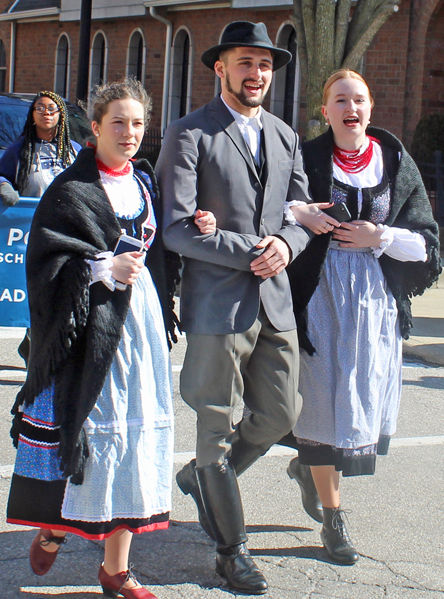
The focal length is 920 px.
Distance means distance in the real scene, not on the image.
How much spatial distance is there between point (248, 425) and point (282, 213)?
857 millimetres

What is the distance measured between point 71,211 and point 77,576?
139cm

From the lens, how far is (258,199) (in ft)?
11.7

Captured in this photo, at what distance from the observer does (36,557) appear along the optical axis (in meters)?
3.39

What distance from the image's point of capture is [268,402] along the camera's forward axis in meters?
3.57

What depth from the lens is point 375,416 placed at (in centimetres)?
379

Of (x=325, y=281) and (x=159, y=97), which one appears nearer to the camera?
(x=325, y=281)

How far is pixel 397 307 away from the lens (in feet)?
12.8

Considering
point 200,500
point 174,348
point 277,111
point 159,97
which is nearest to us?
point 200,500

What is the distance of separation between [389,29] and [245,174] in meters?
15.4

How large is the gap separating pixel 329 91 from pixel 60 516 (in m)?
2.01

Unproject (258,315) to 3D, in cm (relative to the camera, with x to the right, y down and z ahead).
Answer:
(14, 6, 354)

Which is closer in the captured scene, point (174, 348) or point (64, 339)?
point (64, 339)

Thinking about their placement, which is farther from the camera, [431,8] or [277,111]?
[277,111]

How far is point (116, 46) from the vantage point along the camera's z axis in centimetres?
2613

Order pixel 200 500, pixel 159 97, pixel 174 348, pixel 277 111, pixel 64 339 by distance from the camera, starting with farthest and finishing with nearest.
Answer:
1. pixel 159 97
2. pixel 277 111
3. pixel 174 348
4. pixel 200 500
5. pixel 64 339

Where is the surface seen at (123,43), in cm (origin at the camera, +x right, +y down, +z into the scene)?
(-276, -717, 2585)

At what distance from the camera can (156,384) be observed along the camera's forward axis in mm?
3298

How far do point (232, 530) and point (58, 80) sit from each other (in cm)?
2700

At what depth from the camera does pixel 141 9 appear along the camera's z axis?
79.6ft

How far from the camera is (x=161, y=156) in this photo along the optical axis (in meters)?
3.54

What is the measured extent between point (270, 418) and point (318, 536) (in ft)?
2.39

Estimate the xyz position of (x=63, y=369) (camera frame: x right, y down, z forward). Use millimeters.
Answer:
(-557, 246, 3230)
